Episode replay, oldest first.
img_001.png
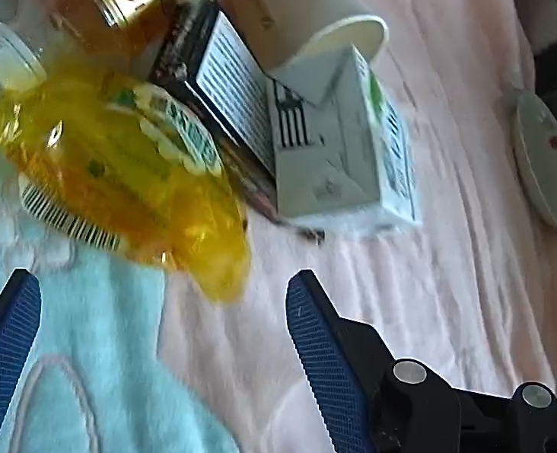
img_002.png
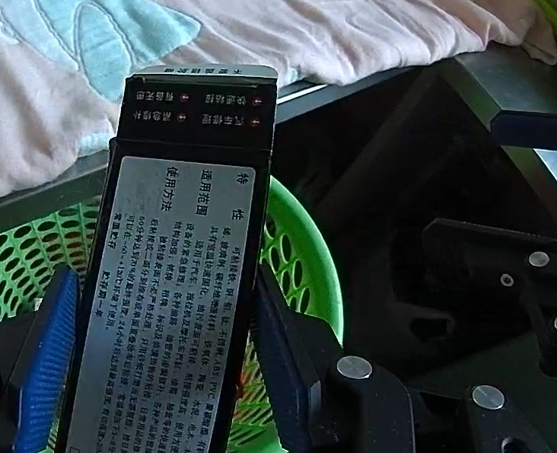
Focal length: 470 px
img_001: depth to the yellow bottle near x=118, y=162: 134 millimetres.
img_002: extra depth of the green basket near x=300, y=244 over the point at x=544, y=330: 242 millimetres.
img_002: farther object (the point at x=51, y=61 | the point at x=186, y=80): The point at x=51, y=61.
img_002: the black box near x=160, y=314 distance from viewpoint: 110 millimetres.
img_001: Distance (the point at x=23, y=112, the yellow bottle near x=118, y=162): 34 millimetres.
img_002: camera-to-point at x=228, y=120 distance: 119 millimetres.
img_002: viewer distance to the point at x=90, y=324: 109 millimetres.
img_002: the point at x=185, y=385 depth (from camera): 107 millimetres.
